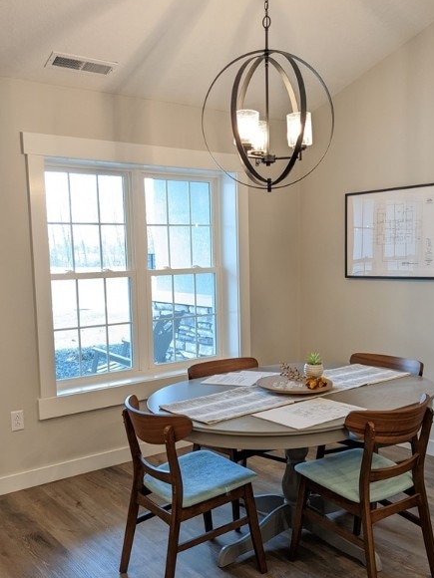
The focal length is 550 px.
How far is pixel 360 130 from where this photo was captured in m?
3.97

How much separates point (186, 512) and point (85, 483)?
1.46 metres

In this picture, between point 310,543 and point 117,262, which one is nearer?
point 310,543

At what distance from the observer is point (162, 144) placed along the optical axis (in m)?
3.78

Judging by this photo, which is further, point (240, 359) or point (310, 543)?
point (240, 359)

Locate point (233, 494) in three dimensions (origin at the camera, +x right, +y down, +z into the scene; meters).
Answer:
(0.07, 0.84, 2.23)

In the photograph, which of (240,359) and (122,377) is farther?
(122,377)

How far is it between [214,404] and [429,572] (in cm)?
116

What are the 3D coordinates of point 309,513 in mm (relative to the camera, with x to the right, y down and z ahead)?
(400, 969, 2330)

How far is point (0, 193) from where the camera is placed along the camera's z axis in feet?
10.4

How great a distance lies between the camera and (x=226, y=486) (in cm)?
219

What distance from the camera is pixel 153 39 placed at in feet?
10.4

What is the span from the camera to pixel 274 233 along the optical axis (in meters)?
4.39

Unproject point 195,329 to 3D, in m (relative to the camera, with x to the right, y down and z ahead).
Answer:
(-0.16, 0.31, 4.19)

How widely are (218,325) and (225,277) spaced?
377 millimetres

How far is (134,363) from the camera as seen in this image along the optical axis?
387cm

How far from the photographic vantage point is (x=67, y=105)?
11.1ft

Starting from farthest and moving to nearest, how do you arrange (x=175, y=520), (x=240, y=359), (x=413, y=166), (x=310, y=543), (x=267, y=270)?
(x=267, y=270)
(x=413, y=166)
(x=240, y=359)
(x=310, y=543)
(x=175, y=520)

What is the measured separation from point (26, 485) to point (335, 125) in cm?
324

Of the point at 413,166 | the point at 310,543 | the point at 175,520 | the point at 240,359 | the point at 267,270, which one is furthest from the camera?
the point at 267,270

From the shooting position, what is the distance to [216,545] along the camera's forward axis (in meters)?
2.57

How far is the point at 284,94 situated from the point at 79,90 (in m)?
1.49

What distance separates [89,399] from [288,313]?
1801mm
